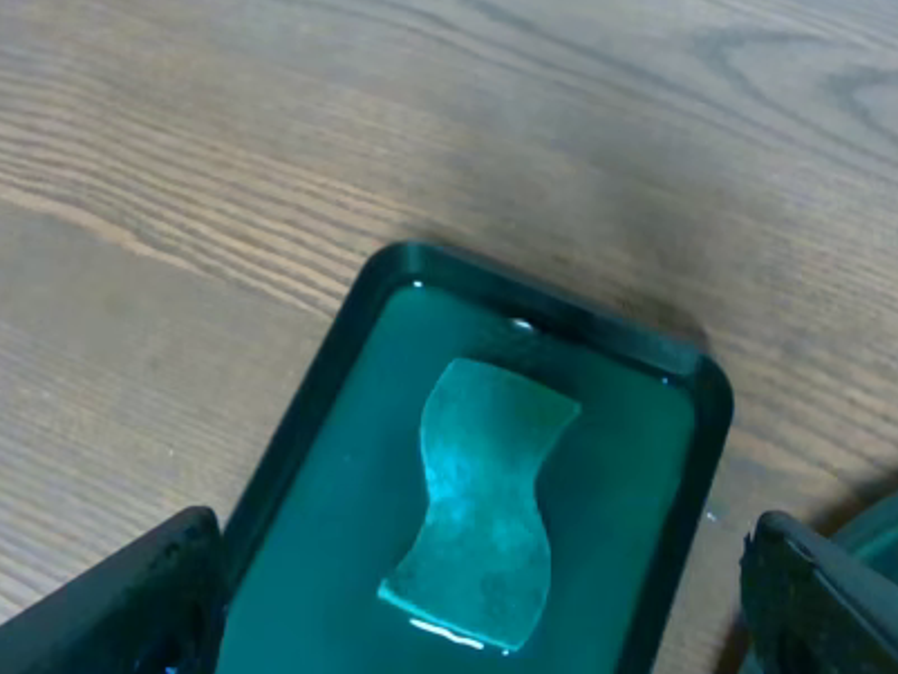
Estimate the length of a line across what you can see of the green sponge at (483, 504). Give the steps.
Physical size ≈ 12.0 cm
Endpoints: (451, 640), (516, 372)
Size in the image = √((516 − 451)² + (640 − 372)²) = 276 px
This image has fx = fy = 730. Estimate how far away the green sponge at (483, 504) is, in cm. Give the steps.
Distance = focal length × physical size ÷ size in the image = 730 × 12.0 ÷ 276 = 31.7 cm
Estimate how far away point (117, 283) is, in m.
0.400
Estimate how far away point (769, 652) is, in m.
0.090
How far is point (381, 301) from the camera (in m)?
0.388
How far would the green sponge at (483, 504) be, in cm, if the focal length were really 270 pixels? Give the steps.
Distance = focal length × physical size ÷ size in the image = 270 × 12.0 ÷ 276 = 11.7 cm
